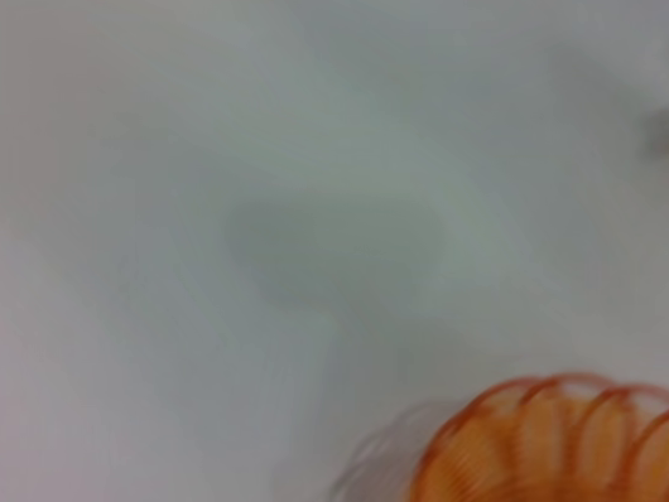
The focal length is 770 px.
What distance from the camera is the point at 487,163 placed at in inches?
16.85

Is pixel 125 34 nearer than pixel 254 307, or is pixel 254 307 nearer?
pixel 254 307

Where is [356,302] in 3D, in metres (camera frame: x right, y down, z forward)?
(0.010, 0.023, 0.346)

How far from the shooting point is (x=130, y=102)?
0.368m

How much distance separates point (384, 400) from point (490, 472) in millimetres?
51

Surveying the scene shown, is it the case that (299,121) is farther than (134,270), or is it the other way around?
(299,121)

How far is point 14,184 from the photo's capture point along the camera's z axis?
323 mm

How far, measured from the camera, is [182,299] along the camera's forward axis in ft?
1.044

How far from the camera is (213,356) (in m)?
0.309

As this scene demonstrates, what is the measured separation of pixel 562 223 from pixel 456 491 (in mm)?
183

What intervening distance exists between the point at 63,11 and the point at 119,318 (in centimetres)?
17.5

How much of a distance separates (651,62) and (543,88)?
112 mm

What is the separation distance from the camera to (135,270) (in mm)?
319

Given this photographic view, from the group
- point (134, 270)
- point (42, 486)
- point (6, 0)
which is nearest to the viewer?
point (42, 486)

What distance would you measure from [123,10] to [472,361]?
0.251 meters

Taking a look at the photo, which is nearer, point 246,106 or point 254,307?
point 254,307

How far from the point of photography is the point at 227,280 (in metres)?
0.330

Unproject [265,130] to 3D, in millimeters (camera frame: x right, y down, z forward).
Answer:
(-35, -61, 387)

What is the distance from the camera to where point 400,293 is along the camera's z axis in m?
0.357

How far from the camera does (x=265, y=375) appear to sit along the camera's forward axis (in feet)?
1.023

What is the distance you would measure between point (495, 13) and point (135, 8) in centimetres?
24.0

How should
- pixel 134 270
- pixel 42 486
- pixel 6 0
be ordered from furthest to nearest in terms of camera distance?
pixel 6 0
pixel 134 270
pixel 42 486

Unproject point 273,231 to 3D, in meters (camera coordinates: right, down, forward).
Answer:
(-0.028, -0.009, 0.353)
